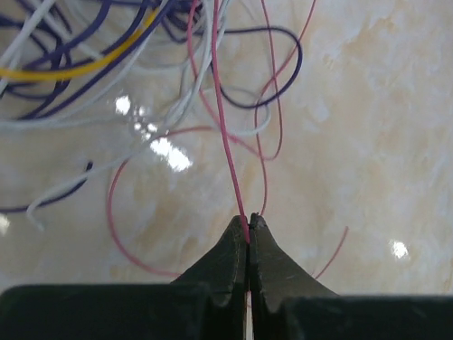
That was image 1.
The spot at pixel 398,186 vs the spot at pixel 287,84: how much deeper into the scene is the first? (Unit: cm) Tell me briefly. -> About 5.3 cm.
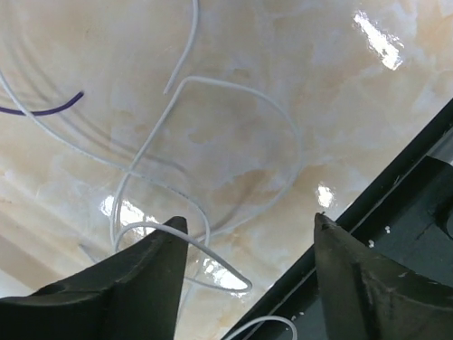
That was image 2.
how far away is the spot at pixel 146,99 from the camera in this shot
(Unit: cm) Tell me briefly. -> Depth: 14.7 cm.
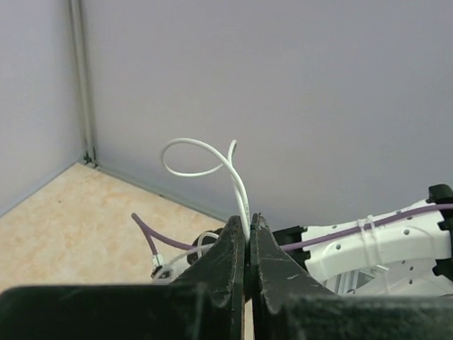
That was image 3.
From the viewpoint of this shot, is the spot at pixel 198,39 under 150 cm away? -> Yes
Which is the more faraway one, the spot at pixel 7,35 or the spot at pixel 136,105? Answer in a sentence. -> I think the spot at pixel 136,105.
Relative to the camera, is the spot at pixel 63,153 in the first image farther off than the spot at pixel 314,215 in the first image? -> No
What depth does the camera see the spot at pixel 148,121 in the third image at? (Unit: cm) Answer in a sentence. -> It's 92.8 cm away.
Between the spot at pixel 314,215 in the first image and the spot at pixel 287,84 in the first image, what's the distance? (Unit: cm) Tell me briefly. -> Estimated: 8.1 cm.
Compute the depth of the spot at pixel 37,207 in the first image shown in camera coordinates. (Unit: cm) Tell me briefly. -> About 14.6 cm from the camera.
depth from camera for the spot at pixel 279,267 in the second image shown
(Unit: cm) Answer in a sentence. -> I'd say 17.0 cm.
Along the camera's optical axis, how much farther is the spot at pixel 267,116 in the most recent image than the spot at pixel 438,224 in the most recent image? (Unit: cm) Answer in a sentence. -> It's 37.4 cm deeper.
